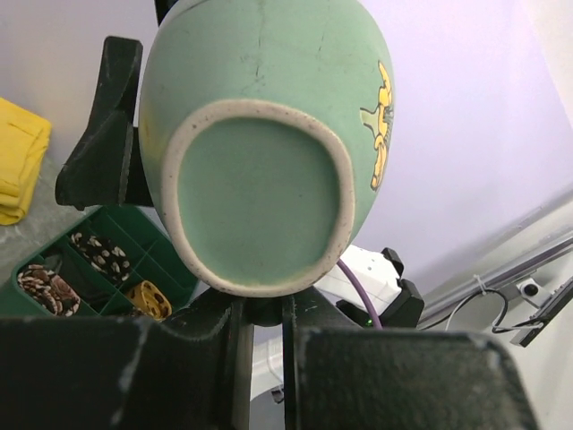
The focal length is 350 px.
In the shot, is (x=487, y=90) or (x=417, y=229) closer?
(x=487, y=90)

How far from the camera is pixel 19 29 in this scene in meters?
0.640

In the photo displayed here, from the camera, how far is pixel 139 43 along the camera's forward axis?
0.214 metres

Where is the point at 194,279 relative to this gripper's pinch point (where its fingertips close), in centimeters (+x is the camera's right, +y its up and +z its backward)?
(-18.2, -11.1, -57.8)

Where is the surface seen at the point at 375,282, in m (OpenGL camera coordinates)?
(0.102, -0.074, -0.396)

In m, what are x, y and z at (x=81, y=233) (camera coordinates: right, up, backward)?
(-0.325, -0.026, -0.553)

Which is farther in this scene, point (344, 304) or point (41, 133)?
point (41, 133)

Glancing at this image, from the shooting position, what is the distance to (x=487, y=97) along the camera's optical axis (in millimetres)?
670

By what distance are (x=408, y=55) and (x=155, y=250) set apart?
1.989 ft

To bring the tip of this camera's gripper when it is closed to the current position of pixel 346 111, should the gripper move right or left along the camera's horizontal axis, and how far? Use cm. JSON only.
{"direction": "right", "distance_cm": 2.0}

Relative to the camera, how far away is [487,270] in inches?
31.65

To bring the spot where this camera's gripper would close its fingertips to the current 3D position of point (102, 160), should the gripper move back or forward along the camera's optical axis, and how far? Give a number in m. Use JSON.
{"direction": "forward", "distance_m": 0.022}

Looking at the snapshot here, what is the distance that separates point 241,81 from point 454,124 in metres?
0.721

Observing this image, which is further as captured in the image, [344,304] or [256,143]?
[344,304]

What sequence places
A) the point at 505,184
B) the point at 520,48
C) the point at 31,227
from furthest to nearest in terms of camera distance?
the point at 505,184 > the point at 520,48 > the point at 31,227

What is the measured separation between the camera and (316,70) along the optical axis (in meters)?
0.078

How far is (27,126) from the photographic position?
63.5 centimetres

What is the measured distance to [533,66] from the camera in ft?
2.139

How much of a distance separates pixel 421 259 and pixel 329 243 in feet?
2.534

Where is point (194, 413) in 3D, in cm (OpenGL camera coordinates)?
(-1.0, -2.1, -3.7)

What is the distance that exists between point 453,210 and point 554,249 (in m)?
0.201

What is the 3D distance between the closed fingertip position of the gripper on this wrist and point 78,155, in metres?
0.097

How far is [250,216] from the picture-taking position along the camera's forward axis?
8.5 centimetres

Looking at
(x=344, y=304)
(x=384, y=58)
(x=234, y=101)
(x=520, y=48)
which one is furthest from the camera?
(x=520, y=48)

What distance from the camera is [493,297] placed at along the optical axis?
742 mm

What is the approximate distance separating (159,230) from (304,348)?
721mm

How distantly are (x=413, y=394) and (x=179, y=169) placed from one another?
0.066 m
